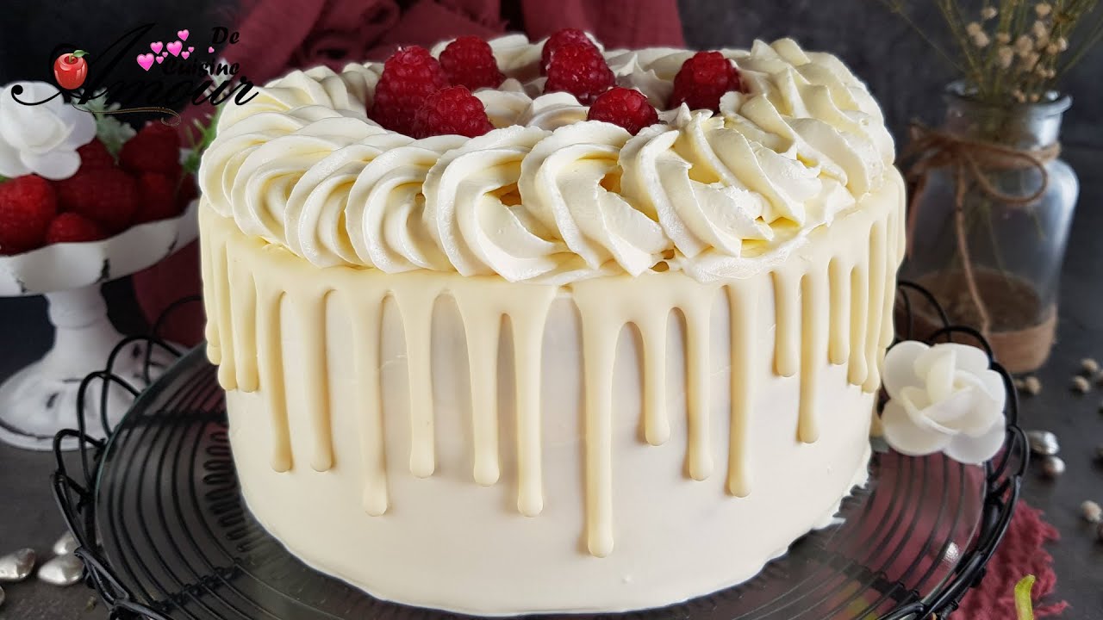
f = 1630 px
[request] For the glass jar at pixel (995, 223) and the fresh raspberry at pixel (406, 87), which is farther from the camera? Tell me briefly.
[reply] Farther: the glass jar
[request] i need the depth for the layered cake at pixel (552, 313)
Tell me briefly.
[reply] That's 0.410 m.
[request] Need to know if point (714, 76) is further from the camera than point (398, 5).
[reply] no
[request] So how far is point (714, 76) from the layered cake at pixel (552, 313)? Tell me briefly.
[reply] Straight line: 0.106 m.
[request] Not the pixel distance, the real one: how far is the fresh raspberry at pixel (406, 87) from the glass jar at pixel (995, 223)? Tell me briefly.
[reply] approx 0.264 m
